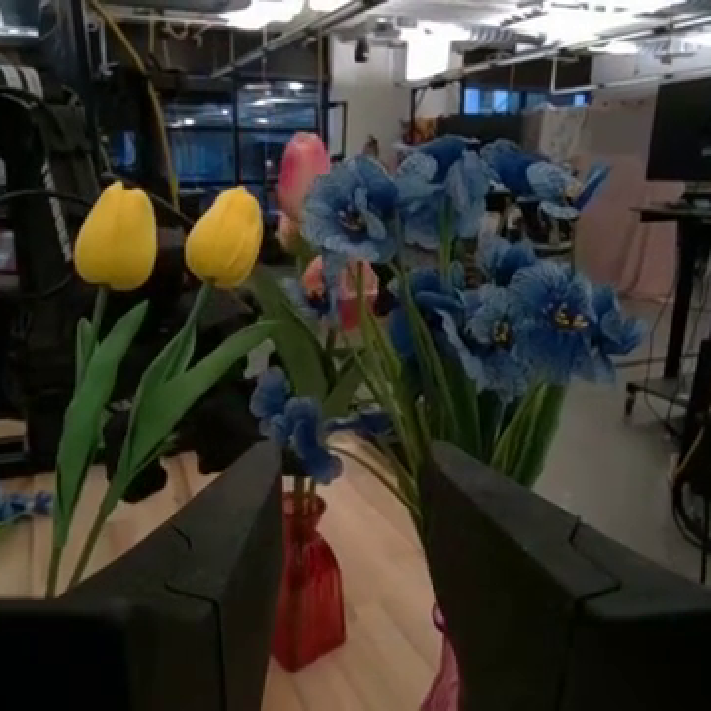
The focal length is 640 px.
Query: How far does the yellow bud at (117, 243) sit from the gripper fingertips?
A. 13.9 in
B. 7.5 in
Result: B
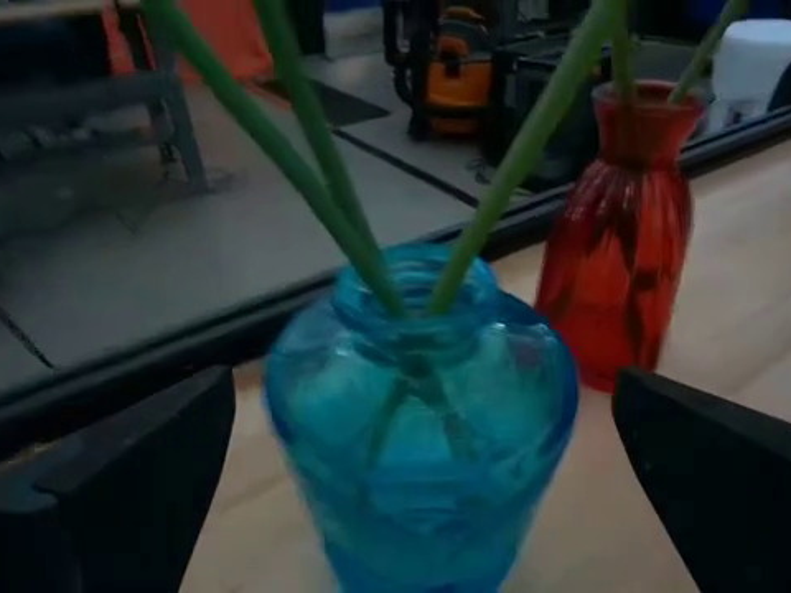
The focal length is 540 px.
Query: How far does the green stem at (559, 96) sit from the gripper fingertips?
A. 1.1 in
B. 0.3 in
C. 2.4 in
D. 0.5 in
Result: C
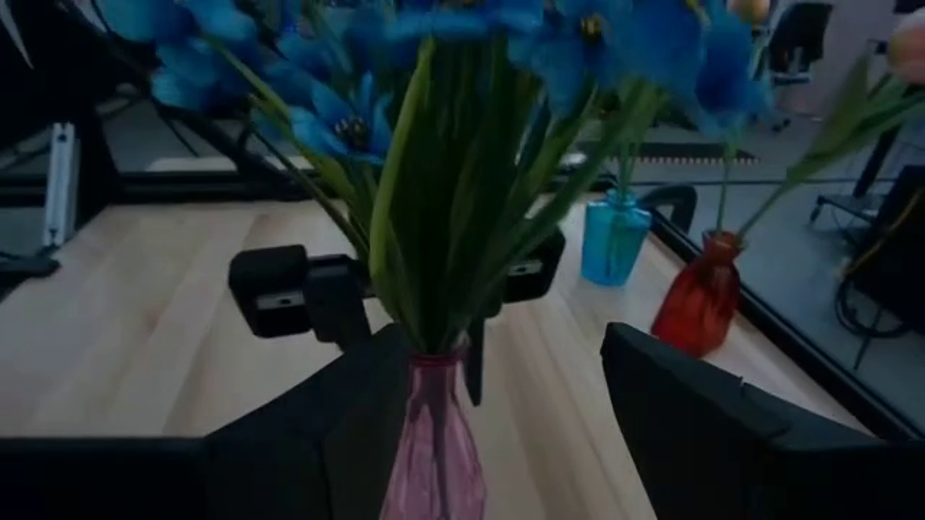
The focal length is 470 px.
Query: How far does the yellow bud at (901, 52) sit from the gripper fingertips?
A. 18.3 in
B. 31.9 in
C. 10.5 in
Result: C
